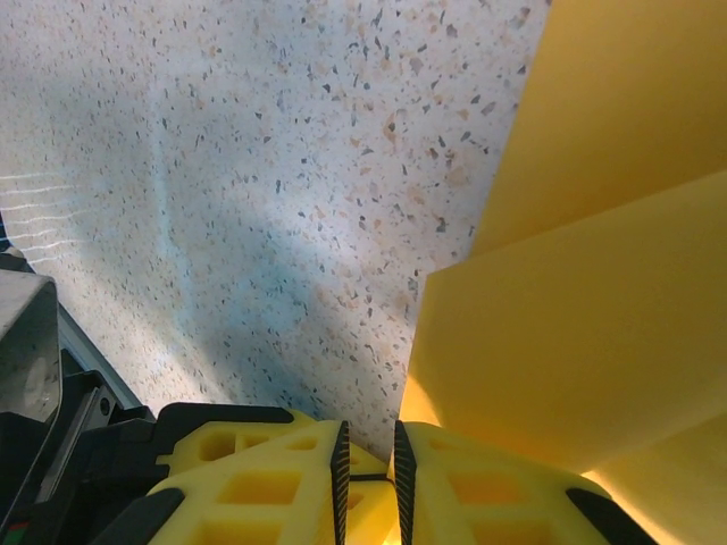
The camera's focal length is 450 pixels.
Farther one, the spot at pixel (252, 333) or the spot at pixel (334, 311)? The more distant is the spot at pixel (252, 333).
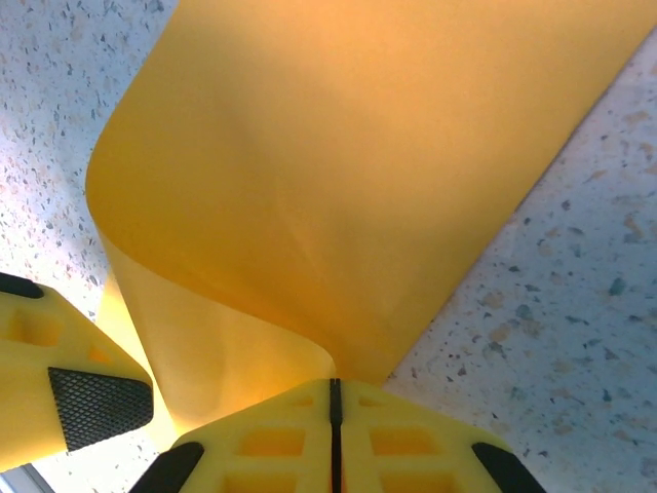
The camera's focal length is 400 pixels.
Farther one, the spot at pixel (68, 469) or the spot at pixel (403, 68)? The more distant is the spot at pixel (68, 469).
